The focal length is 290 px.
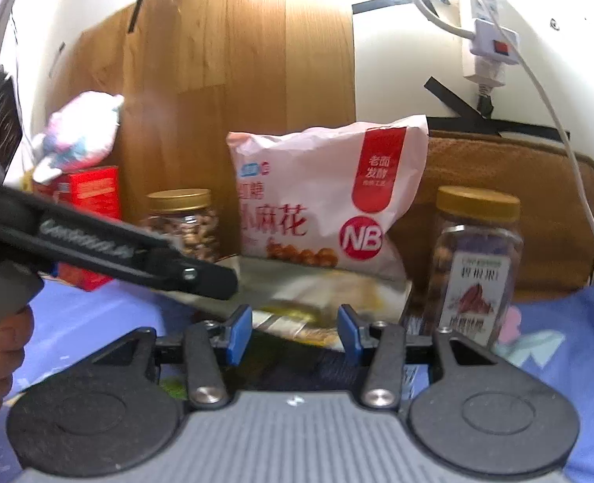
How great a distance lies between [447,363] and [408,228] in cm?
25.4

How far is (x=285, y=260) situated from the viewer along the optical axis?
30.9 cm

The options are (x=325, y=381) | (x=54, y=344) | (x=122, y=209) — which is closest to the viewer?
(x=325, y=381)

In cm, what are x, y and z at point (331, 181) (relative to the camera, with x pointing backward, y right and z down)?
(-28.9, 3.5, -6.1)

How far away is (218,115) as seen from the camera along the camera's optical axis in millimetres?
373

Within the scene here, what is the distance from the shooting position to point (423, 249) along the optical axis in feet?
0.99

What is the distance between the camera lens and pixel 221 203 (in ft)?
1.35

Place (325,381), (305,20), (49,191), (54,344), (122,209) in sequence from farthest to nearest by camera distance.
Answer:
(122,209) → (49,191) → (305,20) → (54,344) → (325,381)

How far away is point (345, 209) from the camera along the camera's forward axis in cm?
28.3

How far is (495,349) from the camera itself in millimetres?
242

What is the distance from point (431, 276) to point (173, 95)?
43.7 centimetres

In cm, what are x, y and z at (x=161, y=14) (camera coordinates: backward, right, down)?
(-34.6, -23.2, -39.4)

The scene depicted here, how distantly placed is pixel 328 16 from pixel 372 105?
0.451 ft

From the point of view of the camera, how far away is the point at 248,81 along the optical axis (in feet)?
1.14

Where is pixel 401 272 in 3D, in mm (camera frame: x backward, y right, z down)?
(-282, 107, 31)

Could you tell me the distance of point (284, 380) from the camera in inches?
6.98

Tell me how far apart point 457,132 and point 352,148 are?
13.8cm

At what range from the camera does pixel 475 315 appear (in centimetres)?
23.6

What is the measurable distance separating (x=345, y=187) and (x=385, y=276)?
0.10 meters

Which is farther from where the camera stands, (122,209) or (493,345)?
(122,209)

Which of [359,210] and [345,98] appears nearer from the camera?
[359,210]

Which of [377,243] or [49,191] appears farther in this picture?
[49,191]

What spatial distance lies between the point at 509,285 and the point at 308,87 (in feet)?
1.05
